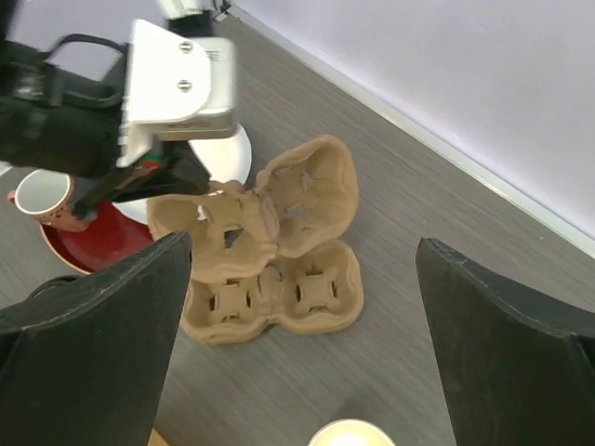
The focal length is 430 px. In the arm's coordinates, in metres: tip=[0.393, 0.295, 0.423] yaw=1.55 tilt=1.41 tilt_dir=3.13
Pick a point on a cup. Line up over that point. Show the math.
Cup: at (347, 437)
Going straight down, the gripper lands at: (314, 387)
Gap right in the image: about 0.030 m
Gap up in the image: about -0.054 m
Image right, in the arm's axes = (cos(yaw), sin(yaw)) = (cos(1.55), sin(1.55)) = (0.021, 1.000)
Image up, in the arm's axes = (-sin(yaw), cos(yaw)) = (-1.000, 0.021)
Move = gap right * image right + gap up * image up = 0.030 * (0.021, 1.000) + (-0.054) * (-1.000, 0.021) = (0.055, 0.029) m
Target = tip + move = (0.393, 0.295) + (0.055, 0.029) = (0.448, 0.324) m
Distance to move = sqrt(0.055^2 + 0.029^2) = 0.062 m
Lined up before the move (within 0.02 m)? 0.062 >= 0.02, so no
